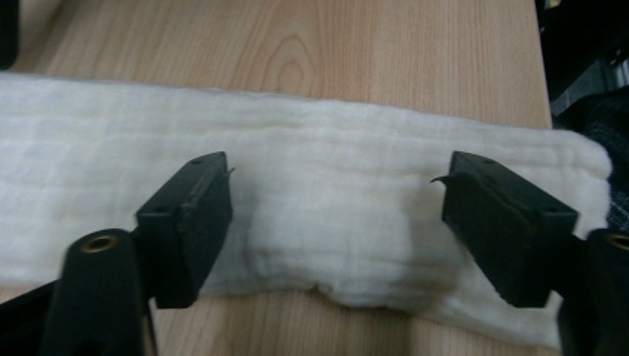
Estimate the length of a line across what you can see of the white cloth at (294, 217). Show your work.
Real size ≈ 6.1 cm
Edge pixels: (287, 286), (308, 100)
Size in pixels = √((308 - 287)² + (286 - 100)²) = 187 px
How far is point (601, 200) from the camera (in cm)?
10.7
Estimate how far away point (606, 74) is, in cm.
94.9
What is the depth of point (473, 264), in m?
0.10
